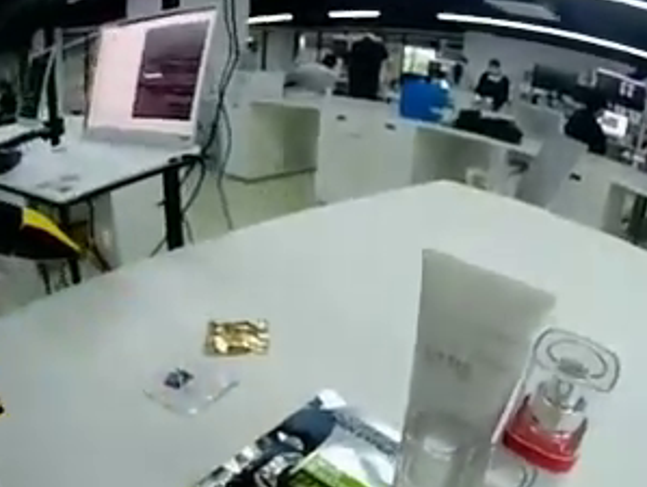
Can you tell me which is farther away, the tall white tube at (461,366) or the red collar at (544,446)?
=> tall white tube
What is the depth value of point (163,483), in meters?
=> 0.279
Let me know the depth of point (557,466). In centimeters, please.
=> 16.1
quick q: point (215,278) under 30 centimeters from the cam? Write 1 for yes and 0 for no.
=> 0
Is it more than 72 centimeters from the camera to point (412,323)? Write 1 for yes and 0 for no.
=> 0
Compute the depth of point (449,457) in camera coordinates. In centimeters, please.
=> 17.3
